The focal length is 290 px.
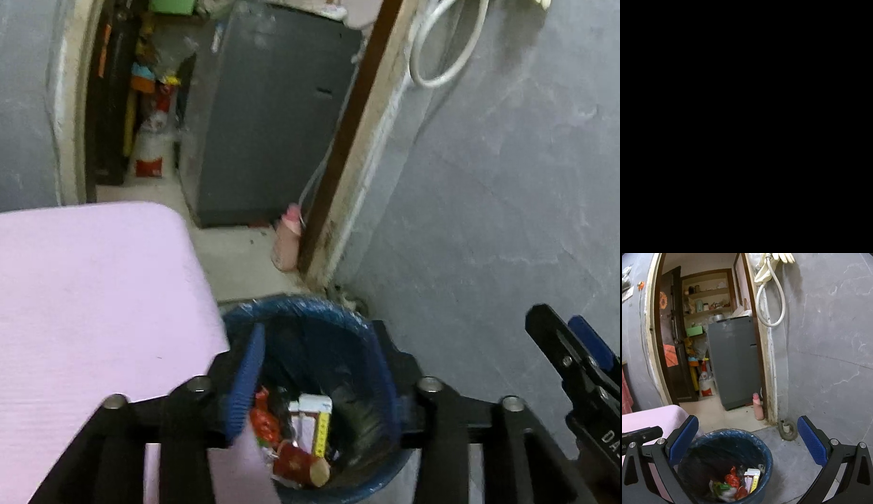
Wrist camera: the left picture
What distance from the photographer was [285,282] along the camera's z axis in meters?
0.99

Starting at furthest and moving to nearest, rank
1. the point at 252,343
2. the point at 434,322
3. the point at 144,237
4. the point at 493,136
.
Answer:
the point at 434,322
the point at 493,136
the point at 144,237
the point at 252,343

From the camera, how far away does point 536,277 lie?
456 millimetres

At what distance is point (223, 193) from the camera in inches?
40.19

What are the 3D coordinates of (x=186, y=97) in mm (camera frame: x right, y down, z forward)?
(-564, -710, 1121)

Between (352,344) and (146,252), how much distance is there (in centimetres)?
29.2

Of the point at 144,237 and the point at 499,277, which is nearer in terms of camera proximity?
the point at 144,237

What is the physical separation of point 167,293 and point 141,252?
56 millimetres

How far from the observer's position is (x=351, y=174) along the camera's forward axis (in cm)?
76.6

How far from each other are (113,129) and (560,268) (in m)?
1.59

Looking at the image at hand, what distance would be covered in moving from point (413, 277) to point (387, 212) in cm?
20.8

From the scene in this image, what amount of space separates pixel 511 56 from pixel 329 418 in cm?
83.8

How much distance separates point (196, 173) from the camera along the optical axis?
0.99 meters

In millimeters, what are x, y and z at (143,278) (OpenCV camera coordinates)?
(-130, 21, 202)

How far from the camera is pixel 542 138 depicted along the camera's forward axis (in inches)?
16.27

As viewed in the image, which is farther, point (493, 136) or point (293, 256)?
point (293, 256)

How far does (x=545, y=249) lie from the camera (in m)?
0.44

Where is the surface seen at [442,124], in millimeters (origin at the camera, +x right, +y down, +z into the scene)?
(336, -323, 637)

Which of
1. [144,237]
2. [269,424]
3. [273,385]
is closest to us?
[144,237]

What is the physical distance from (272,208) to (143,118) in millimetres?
836

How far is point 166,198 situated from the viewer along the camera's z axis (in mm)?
1186

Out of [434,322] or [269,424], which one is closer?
[269,424]

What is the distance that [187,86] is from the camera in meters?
1.17
